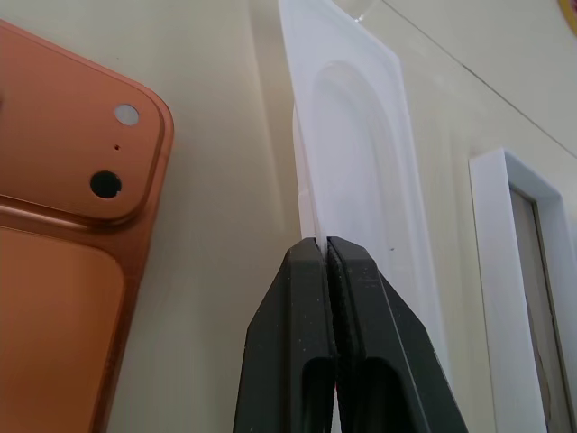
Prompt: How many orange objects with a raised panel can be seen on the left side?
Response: There is one orange object on the left.

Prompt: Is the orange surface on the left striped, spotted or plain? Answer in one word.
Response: Plain

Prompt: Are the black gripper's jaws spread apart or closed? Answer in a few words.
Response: Closed on a white piece

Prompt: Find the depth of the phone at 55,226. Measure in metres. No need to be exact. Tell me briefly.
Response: Approximately 0.08 m.

